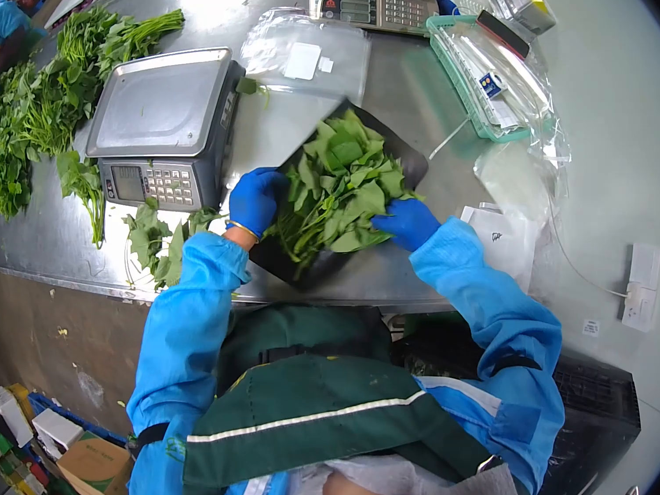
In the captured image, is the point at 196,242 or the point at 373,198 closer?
the point at 196,242

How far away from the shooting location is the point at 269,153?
51.7 cm

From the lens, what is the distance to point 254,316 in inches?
16.70

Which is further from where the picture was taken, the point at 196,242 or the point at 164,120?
the point at 164,120

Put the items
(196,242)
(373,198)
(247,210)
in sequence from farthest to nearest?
(373,198)
(247,210)
(196,242)

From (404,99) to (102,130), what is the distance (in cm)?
71.5

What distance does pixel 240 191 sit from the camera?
0.382 metres

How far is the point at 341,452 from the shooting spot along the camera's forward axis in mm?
153

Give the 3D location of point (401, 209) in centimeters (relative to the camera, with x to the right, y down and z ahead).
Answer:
(11.5, -6.1, 42.1)

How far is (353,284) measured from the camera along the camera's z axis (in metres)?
0.557

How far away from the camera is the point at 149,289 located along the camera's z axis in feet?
1.685

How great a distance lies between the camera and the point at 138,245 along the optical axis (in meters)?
0.489

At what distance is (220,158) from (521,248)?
0.716 m

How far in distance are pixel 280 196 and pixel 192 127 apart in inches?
8.37

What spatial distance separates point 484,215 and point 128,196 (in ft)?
2.695

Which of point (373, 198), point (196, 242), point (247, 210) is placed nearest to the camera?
point (196, 242)

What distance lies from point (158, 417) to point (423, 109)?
794 millimetres

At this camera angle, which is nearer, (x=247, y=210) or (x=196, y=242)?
(x=196, y=242)

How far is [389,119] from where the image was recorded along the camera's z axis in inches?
21.10

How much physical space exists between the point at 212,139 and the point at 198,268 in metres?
0.250

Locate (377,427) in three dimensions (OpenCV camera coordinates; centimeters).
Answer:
(4.0, 14.0, 17.4)

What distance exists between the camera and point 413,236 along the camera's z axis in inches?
16.15

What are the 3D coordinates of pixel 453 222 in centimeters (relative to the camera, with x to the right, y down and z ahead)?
(19.1, -3.9, 38.3)
